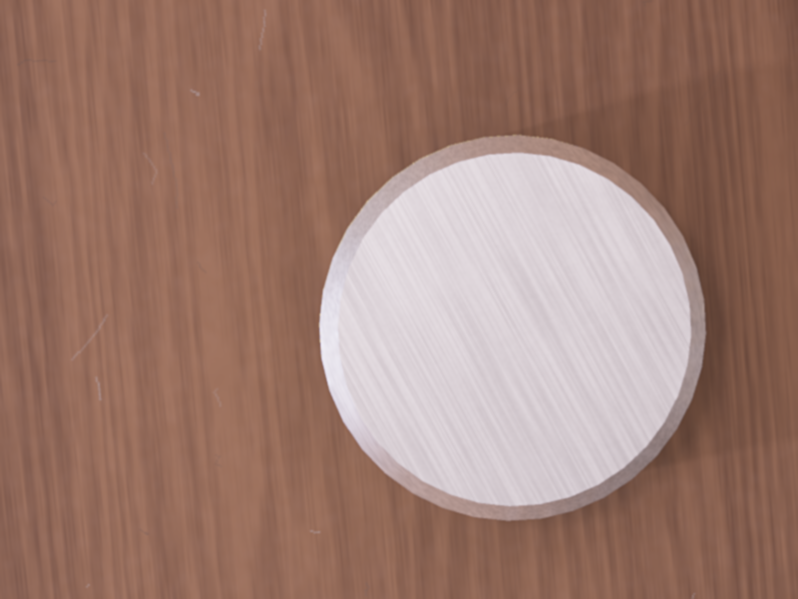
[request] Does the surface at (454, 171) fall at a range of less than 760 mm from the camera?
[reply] Yes.
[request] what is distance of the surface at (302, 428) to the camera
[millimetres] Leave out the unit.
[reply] 367
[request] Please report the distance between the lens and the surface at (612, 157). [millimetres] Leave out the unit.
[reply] 364
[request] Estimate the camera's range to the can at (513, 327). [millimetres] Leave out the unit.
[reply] 331
